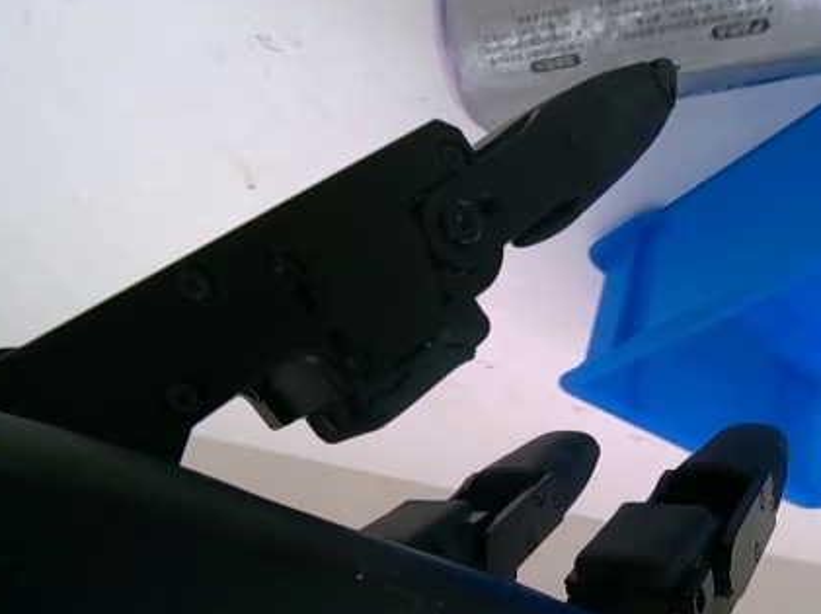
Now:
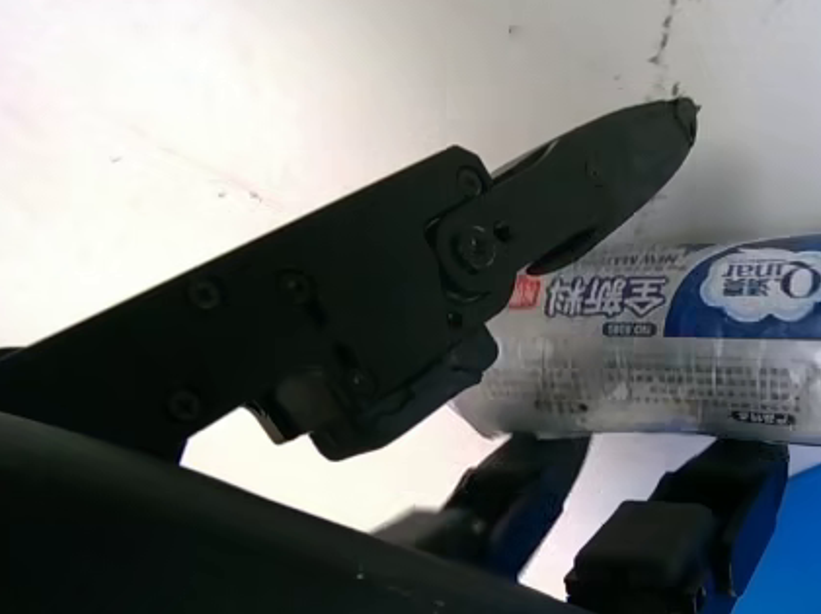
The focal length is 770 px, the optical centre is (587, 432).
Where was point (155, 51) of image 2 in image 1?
out of view
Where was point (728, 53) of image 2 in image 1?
out of view
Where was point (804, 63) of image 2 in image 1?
out of view
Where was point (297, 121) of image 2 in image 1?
out of view
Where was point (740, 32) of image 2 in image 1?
out of view
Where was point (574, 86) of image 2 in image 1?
out of view
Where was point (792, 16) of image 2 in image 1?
out of view
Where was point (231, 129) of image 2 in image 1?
out of view
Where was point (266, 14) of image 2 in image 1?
out of view
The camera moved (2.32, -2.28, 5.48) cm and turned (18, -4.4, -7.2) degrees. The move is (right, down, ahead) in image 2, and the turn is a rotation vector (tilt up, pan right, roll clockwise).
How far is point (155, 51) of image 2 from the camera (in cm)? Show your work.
Same point in image 1: out of view, so can't triangulate
Depth ~ 17.3 cm
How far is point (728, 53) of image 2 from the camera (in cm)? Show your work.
Same point in image 1: out of view, so can't triangulate
Depth ~ 14.3 cm
